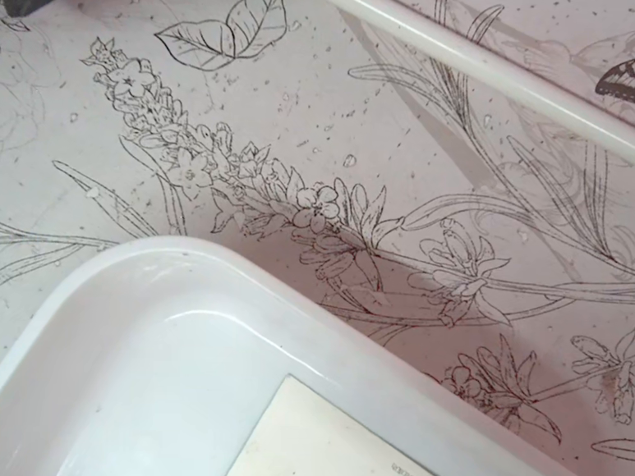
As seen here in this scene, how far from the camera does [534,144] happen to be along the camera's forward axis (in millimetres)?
268

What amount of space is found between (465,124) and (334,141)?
0.211 feet

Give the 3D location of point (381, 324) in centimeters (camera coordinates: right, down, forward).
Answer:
(2.9, 3.7, 25.0)

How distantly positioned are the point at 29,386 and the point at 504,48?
25.2cm

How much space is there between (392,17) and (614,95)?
116mm

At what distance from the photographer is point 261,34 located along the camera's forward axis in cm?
27.9

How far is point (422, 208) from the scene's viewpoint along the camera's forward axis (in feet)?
0.857

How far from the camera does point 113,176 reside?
10.35 inches

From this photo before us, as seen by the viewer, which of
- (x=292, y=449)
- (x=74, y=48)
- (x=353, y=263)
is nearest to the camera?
(x=292, y=449)

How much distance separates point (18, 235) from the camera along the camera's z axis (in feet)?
0.843

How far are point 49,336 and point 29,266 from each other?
8.0cm

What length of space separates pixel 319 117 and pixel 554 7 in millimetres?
132

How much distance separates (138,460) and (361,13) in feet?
0.724

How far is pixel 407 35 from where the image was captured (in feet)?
0.899

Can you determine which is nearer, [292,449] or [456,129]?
[292,449]

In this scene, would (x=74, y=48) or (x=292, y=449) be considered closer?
(x=292, y=449)

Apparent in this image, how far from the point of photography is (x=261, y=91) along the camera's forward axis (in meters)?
0.273

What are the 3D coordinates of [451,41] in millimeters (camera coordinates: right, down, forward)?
(65, -88, 269)

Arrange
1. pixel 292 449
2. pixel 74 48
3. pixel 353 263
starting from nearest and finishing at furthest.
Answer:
pixel 292 449
pixel 353 263
pixel 74 48

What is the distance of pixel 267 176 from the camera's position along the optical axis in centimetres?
26.4

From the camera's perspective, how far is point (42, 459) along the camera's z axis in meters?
0.223

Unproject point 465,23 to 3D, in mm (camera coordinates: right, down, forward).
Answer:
(75, -101, 281)
